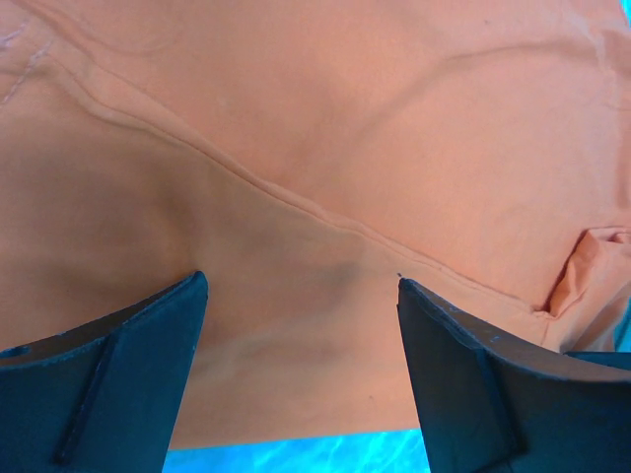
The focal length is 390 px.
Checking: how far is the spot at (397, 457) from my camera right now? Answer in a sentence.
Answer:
From the viewpoint of this photo, the spot at (397, 457) is 10.7 inches away.
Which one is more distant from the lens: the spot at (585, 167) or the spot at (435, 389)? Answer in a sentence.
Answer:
Given the spot at (585, 167) and the spot at (435, 389), the farther one from the lens is the spot at (585, 167).
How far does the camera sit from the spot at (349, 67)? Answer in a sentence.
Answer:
Looking through the camera, the spot at (349, 67) is about 6.5 inches away.
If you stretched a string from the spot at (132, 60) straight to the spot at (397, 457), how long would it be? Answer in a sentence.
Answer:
The spot at (132, 60) and the spot at (397, 457) sit about 11.2 inches from each other.
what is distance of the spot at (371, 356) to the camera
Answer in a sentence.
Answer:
The spot at (371, 356) is at a depth of 8.8 inches.
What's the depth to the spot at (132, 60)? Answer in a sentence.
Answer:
Relative to the camera, the spot at (132, 60) sits at a depth of 4.7 inches.
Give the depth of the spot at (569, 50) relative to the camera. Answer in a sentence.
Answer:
From the lens, the spot at (569, 50) is about 9.8 inches away.
